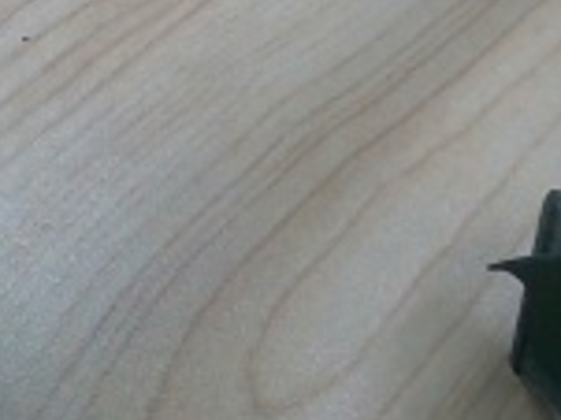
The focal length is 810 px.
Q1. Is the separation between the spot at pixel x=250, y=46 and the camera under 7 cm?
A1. No

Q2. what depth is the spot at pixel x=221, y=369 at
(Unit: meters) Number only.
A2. 0.100

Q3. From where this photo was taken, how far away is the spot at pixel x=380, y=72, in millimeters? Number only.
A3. 125

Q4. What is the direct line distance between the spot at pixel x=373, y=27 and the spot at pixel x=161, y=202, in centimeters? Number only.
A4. 4.4

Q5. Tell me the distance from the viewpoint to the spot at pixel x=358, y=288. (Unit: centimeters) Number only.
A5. 10.8

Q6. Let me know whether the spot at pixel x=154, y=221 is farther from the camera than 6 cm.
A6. Yes

